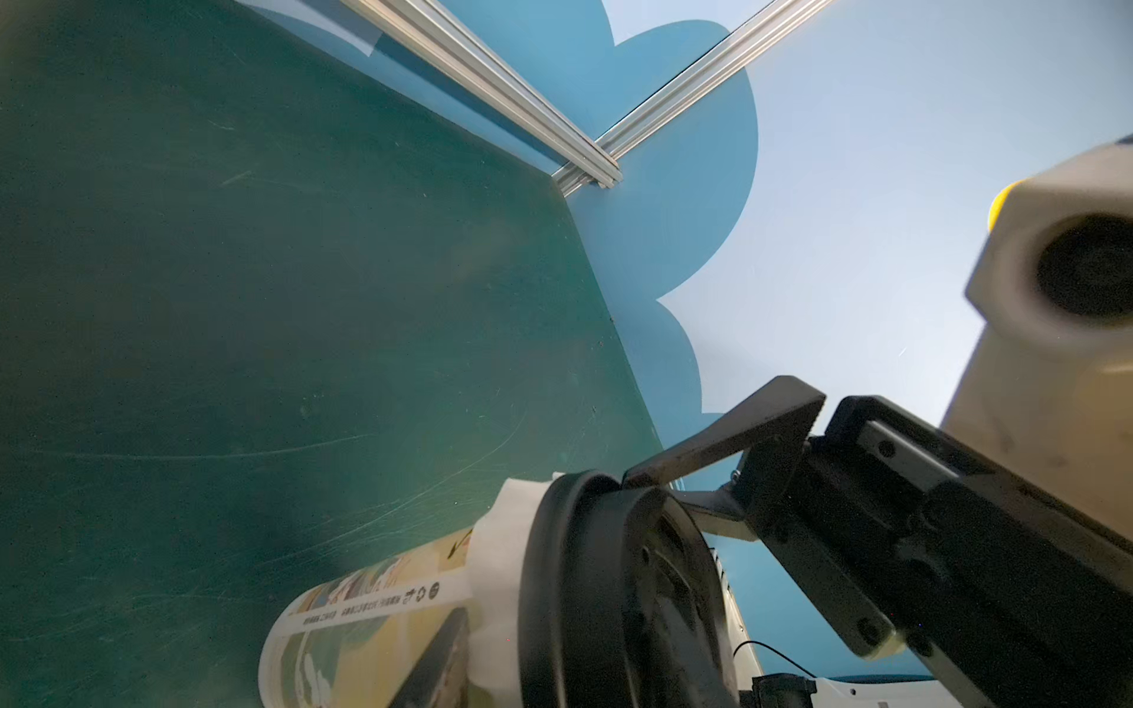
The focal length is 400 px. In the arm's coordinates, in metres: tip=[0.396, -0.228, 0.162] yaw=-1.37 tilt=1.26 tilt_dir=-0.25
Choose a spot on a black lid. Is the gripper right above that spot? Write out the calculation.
Black lid: pixel (623, 630)
Where the gripper would land: (562, 597)
Error right in the image ~ -0.009 m, ignoring height (the point only appears right of the landing spot because of the viewpoint)
Error up in the image ~ -0.007 m
Image right, in the arm's axes = (cos(yaw), sin(yaw)) = (cos(-1.37), sin(-1.37)) = (0.199, -0.980)
Image up, in the arm's axes = (-sin(yaw), cos(yaw)) = (0.980, 0.199)
Move = error right * image right + error up * image up = -0.009 * (0.199, -0.980) + (-0.007) * (0.980, 0.199) = (-0.009, 0.007) m
New position = tip + move = (0.396, -0.228) + (-0.009, 0.007) = (0.387, -0.221) m
Length of the move = sqrt((-0.009)**2 + 0.007**2) = 0.011 m
Lined up (within 0.02 m)? 0.011 < 0.02, so yes
